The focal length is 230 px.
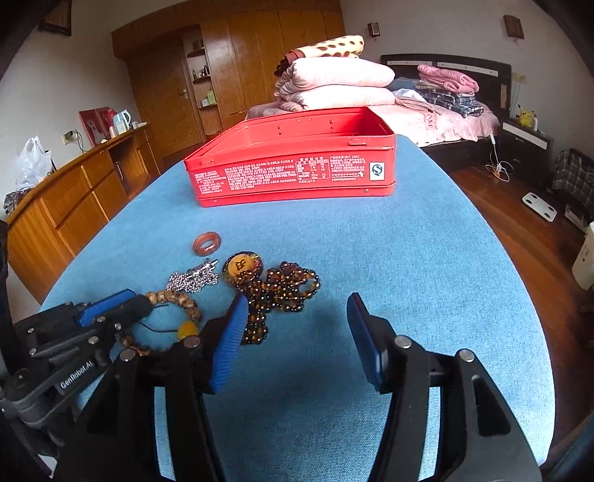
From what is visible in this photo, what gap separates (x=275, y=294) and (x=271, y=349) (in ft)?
0.117

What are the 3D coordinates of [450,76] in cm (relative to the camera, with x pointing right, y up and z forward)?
(108.1, 118.6, 100.2)

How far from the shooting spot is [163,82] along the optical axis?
2546 millimetres

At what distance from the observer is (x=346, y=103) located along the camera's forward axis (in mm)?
1068

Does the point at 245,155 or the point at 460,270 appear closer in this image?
the point at 460,270

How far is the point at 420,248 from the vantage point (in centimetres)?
16.7

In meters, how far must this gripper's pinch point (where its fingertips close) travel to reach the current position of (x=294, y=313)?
0.016

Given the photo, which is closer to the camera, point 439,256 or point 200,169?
point 439,256

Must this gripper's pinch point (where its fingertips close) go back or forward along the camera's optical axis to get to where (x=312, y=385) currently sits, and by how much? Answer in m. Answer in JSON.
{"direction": "back", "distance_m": 0.026}

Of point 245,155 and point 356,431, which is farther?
point 245,155

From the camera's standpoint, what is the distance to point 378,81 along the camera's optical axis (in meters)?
1.050

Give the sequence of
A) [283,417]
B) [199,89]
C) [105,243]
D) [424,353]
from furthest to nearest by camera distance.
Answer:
[199,89] > [105,243] > [283,417] > [424,353]

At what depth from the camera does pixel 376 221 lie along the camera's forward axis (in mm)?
201

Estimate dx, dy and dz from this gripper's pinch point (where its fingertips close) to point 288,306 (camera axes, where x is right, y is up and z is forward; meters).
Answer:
(-0.007, -0.003, 0.010)

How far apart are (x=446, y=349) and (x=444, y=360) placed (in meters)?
0.050

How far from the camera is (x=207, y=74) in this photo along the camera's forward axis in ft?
8.169

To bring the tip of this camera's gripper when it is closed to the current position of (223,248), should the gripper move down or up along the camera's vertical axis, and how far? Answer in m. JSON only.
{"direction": "up", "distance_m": 0.032}

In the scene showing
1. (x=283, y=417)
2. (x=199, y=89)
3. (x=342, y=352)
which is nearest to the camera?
(x=283, y=417)

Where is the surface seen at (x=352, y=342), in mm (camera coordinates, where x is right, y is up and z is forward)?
(32, -57, 120)

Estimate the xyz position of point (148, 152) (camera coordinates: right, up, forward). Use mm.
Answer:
(-1477, 902, 1780)

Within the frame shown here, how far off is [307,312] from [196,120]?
4032mm

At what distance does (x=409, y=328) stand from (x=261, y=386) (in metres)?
0.092

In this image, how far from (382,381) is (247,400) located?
0.077m

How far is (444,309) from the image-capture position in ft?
0.399

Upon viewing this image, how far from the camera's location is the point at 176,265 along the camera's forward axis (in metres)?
0.198

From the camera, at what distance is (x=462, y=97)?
1.045m

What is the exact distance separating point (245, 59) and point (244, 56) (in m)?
0.065
